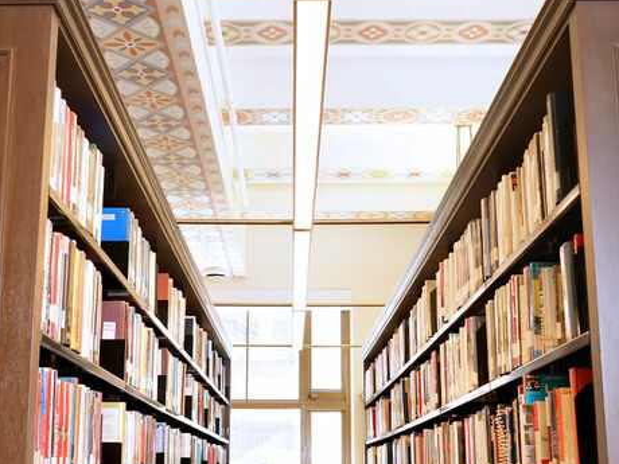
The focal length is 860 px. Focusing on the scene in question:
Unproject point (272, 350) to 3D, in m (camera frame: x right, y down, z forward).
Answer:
(-0.36, 1.14, 8.18)

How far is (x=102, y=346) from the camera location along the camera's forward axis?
2.45m

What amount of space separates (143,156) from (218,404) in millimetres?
3411

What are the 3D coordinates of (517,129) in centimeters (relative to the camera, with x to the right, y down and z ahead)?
(56, -27, 238)

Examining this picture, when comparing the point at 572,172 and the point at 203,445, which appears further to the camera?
the point at 203,445

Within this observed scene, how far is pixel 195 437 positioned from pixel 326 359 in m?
3.85

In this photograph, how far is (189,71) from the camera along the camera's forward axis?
11.6ft

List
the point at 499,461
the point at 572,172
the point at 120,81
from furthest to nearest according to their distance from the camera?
the point at 120,81 → the point at 499,461 → the point at 572,172

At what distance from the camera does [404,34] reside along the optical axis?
13.1ft

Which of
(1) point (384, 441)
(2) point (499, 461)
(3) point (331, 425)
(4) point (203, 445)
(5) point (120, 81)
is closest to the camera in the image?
(2) point (499, 461)

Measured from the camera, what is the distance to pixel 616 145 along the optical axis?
1741 millimetres

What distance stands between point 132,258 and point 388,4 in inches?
70.0

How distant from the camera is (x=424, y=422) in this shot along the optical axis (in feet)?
13.2

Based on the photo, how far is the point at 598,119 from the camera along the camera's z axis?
5.75ft

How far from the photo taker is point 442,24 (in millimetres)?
3943

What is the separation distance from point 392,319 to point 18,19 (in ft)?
11.9

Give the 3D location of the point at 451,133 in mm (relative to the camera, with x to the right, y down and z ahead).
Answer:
(1035, -710, 6393)

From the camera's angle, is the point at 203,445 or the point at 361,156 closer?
the point at 203,445

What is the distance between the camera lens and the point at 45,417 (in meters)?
1.78

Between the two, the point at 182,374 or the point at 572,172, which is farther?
the point at 182,374

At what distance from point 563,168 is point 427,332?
75.3 inches

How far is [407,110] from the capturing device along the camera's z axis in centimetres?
485

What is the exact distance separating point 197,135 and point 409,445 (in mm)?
1907
